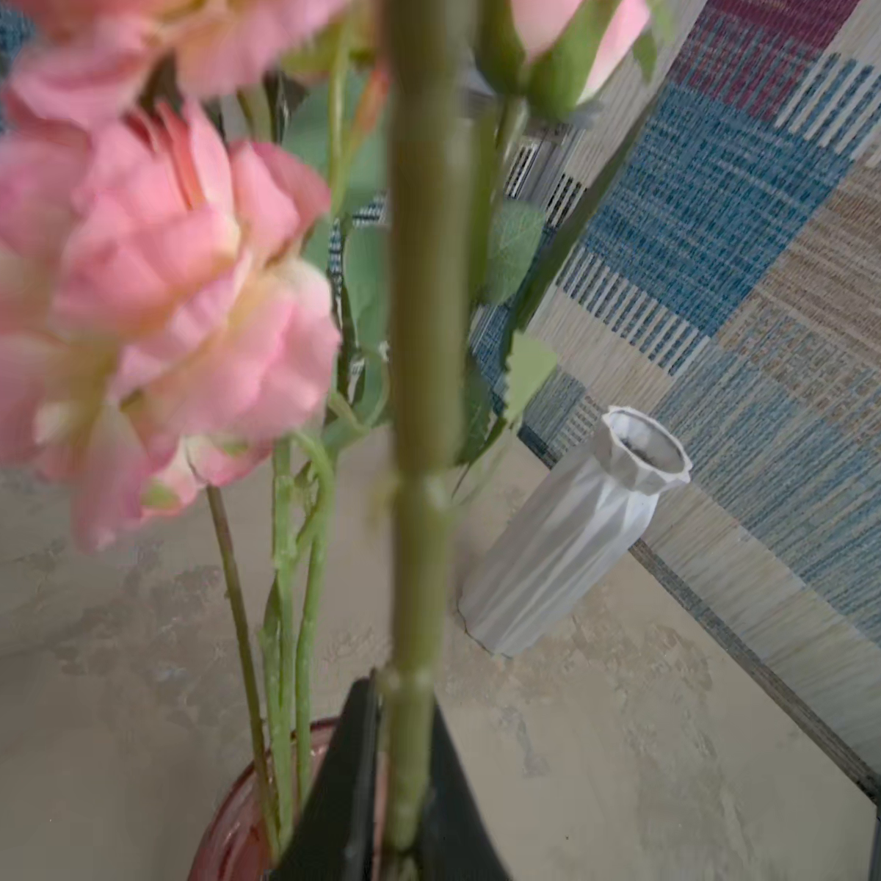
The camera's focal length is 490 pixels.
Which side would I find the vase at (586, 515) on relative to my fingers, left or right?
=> Right
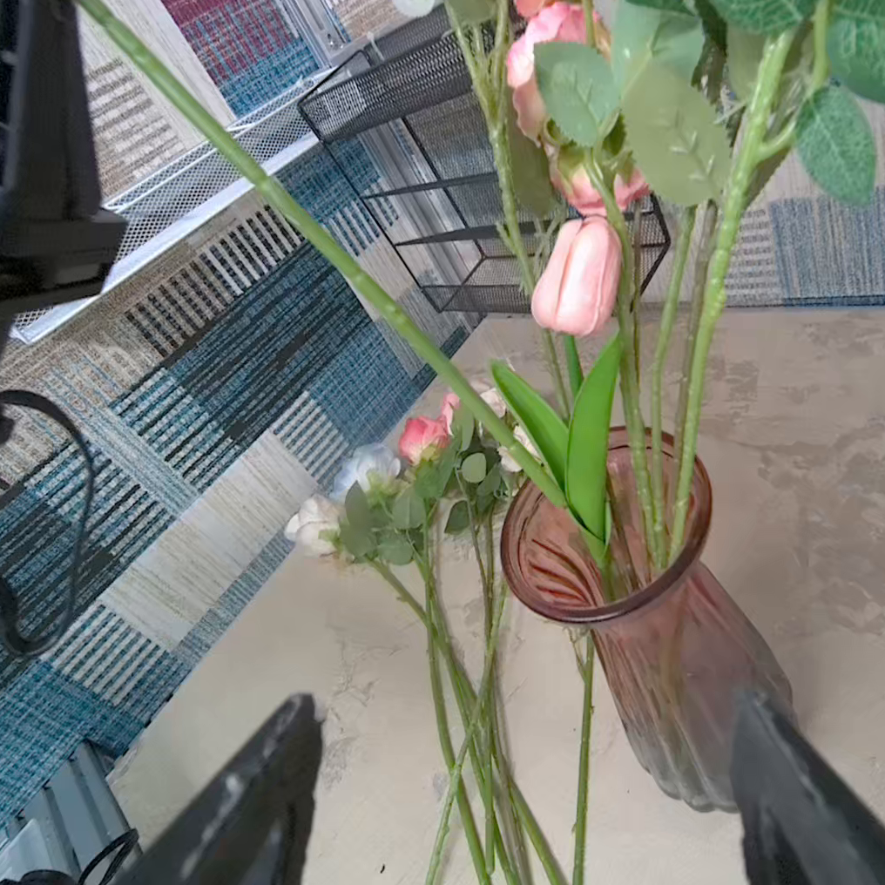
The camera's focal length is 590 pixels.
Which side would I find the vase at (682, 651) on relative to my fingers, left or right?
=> Right
